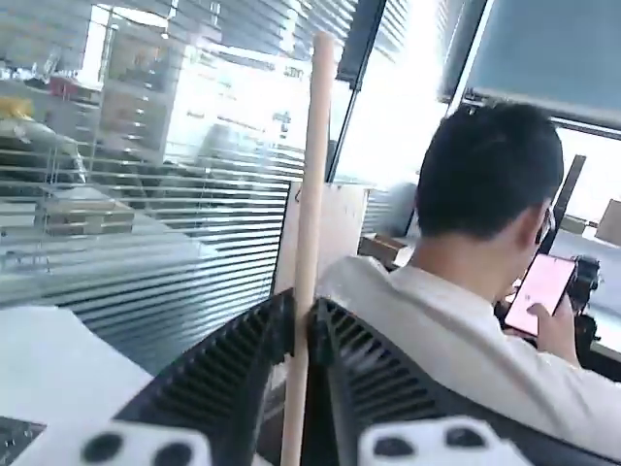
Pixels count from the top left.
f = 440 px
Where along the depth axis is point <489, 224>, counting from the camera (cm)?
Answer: 54.1 centimeters
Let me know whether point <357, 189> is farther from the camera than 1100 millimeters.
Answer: Yes
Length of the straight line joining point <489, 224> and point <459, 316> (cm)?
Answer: 12.2 centimeters
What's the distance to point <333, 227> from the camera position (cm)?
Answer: 121.8 centimeters
